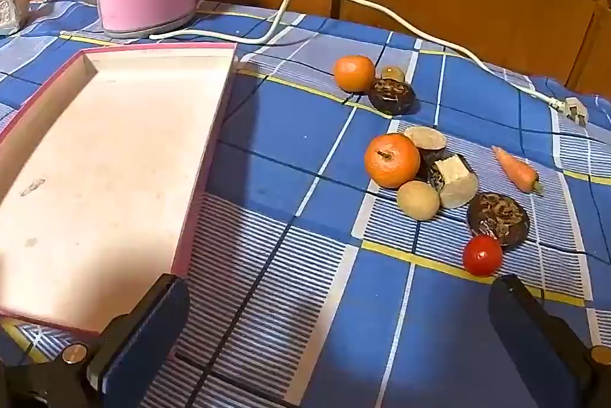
the pale yellow-green round fruit seen at (420, 199) width: 3.0 cm.
lens-to-pale yellow-green round fruit seen at (420, 199) distance: 23.5 cm.
depth to the small red cherry tomato seen at (482, 252): 20.4 cm.
farther from camera (the dark wrinkled round fruit seen at (495, 215) vs the small orange carrot seen at (518, 169)): The small orange carrot.
